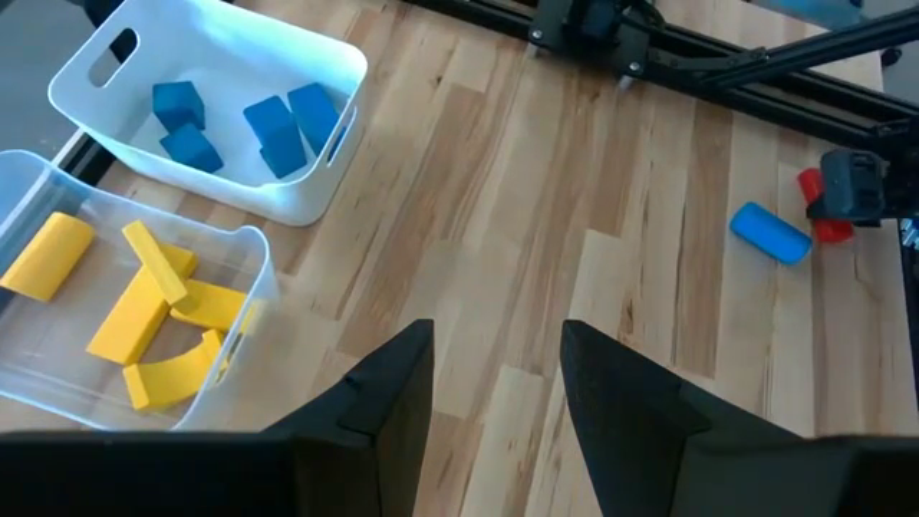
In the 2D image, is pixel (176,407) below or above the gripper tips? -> Below.
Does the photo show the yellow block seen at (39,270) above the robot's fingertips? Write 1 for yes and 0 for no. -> 1.
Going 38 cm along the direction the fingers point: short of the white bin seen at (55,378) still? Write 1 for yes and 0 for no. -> 0
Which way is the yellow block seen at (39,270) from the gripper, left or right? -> Left.
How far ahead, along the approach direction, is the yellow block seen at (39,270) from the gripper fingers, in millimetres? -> ~206 mm.
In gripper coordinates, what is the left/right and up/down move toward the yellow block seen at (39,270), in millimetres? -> Left by 310 mm, down by 61 mm.
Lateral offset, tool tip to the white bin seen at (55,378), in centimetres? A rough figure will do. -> Left by 30 cm.
